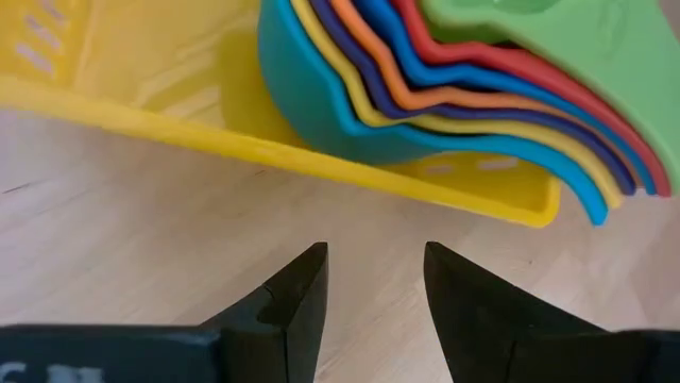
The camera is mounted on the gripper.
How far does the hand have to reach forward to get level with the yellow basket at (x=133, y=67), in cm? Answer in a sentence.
The axial distance from the jaws to the yellow basket at (x=133, y=67) is 1.9 cm.

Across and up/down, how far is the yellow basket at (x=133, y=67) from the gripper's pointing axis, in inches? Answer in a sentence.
The sideways and vertical offset from the gripper's axis to the yellow basket at (x=133, y=67) is 3.0 in left and 2.2 in up.

